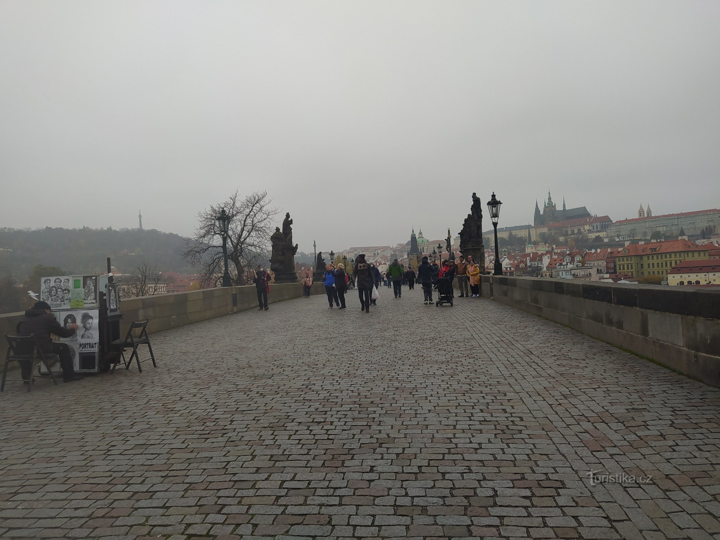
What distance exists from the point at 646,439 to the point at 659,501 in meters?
1.01

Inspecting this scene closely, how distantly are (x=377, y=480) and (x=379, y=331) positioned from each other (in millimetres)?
7678

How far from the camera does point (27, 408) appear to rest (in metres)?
5.55

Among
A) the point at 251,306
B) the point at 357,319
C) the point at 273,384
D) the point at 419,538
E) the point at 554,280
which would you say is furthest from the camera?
the point at 251,306

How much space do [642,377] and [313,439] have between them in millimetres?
3860

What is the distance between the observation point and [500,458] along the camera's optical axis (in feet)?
11.7

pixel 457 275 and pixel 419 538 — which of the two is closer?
pixel 419 538

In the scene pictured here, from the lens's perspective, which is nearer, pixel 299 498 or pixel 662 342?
pixel 299 498

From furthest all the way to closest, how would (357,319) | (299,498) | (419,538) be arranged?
(357,319), (299,498), (419,538)

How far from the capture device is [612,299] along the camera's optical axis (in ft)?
25.4

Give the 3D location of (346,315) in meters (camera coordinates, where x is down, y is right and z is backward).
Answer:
(1.36, -0.40, -15.27)

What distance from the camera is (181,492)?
3.23m

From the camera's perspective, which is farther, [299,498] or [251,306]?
[251,306]

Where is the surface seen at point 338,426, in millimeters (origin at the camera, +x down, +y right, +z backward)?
(1347, -189, -4375)

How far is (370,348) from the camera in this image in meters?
8.55

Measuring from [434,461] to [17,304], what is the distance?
18.9m

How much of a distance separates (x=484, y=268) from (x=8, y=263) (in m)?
26.8

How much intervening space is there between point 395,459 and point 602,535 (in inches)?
55.4

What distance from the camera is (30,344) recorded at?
21.7 ft

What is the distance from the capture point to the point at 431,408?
15.8 ft

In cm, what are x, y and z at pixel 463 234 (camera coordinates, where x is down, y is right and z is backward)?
(-239, 706, -3456)

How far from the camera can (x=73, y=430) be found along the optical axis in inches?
183

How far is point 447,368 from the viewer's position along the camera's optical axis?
667 centimetres
